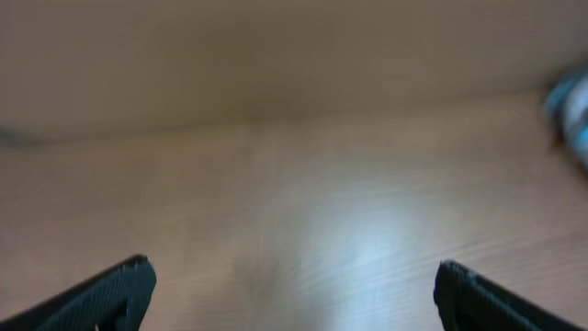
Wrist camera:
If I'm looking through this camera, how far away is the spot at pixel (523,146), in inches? Approximately 19.8 inches.
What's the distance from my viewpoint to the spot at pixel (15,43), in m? Approximately 0.339 meters.
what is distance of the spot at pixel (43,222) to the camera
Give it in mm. Approximately 497 millimeters.
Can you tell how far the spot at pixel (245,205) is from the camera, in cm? Approximately 49.0 centimeters.
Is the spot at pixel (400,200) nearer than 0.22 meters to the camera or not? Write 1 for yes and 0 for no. 0
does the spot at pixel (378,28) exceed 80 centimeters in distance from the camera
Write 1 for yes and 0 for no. 0
